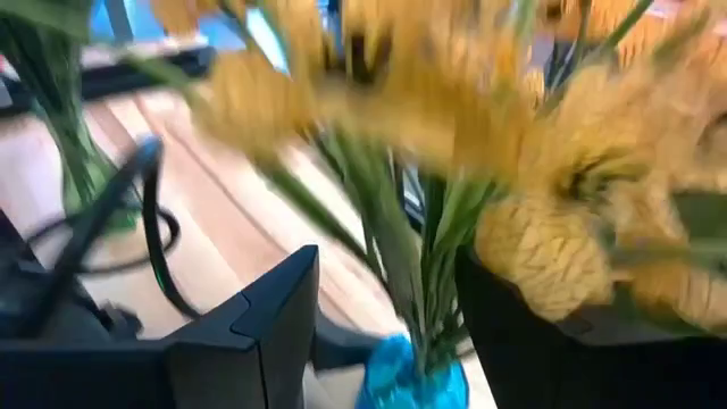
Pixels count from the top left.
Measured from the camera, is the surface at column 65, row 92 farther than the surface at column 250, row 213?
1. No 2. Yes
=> 1. No
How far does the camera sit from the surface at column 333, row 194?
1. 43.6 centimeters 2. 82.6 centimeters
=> 1. 43.6 centimeters
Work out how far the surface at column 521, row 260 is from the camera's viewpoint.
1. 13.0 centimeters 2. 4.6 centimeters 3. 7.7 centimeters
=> 3. 7.7 centimeters
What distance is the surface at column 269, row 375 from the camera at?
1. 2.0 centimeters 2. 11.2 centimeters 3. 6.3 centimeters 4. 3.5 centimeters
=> 3. 6.3 centimeters
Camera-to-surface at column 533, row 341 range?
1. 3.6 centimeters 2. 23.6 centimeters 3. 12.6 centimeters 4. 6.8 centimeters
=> 4. 6.8 centimeters
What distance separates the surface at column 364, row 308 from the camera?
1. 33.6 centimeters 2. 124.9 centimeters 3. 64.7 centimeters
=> 1. 33.6 centimeters
